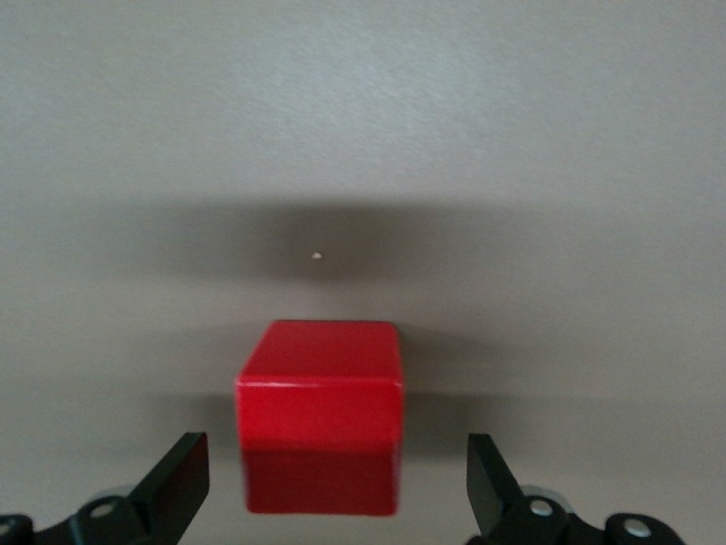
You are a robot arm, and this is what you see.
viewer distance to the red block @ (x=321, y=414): 13 centimetres
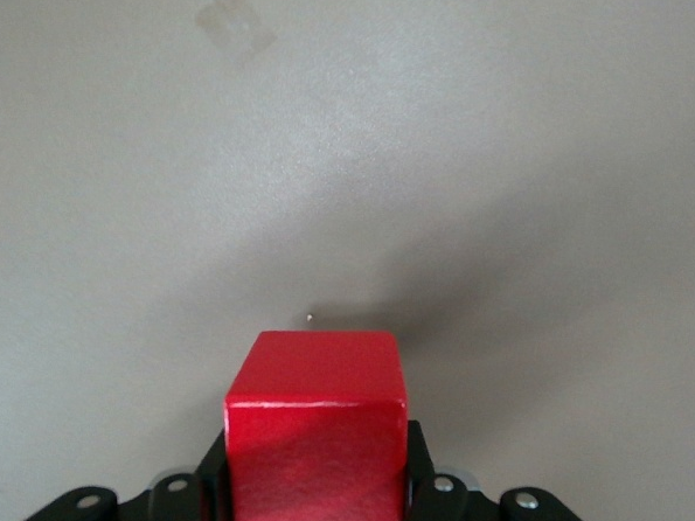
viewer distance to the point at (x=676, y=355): 22 centimetres
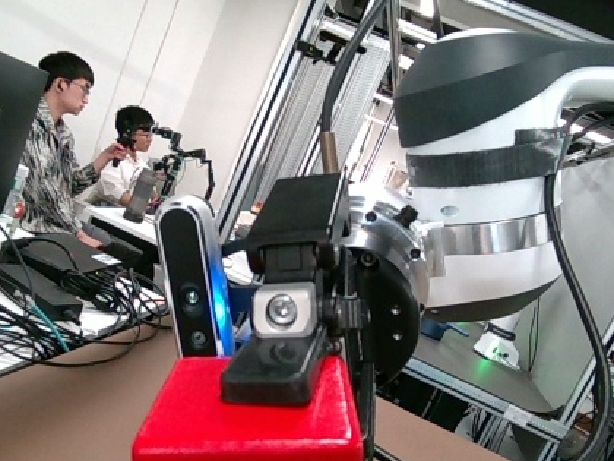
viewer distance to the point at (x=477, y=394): 207 centimetres
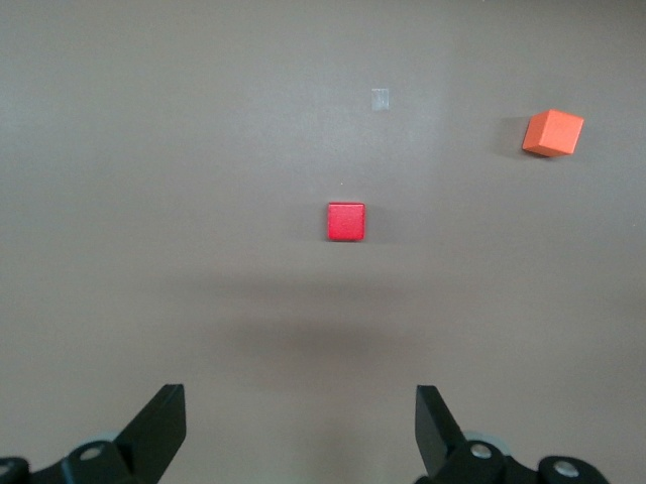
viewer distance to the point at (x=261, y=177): 57 centimetres
